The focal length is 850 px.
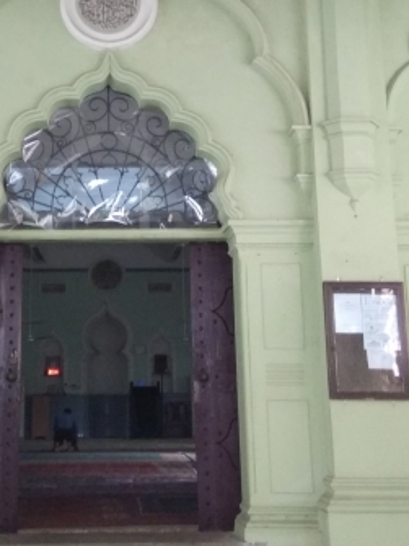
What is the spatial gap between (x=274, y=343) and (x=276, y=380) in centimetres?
26

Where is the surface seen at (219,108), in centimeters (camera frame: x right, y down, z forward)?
(11, -124, 636)

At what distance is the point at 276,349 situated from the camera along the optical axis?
20.3 ft

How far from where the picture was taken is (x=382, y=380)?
598 centimetres

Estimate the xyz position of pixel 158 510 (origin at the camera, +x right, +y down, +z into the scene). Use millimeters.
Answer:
(-403, 2027, 7497)

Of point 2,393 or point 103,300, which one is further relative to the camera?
point 103,300

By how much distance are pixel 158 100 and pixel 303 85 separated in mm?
1085

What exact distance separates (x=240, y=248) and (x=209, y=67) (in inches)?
55.0

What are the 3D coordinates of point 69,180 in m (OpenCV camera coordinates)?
(-1.03, -0.71, 6.41)

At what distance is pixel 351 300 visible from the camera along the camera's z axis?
19.8 ft

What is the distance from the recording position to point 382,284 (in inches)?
239

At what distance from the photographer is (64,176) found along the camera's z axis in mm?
6402

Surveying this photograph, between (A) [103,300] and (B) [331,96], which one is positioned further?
(A) [103,300]

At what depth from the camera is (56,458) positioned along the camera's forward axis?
42.9 feet

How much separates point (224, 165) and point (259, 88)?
0.68 meters

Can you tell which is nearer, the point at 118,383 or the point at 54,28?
the point at 54,28

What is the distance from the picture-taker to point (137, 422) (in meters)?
16.3

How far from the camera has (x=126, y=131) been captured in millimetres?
6486

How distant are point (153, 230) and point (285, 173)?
1066mm

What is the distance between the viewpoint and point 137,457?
13.4m

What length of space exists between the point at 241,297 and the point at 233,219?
22.3 inches
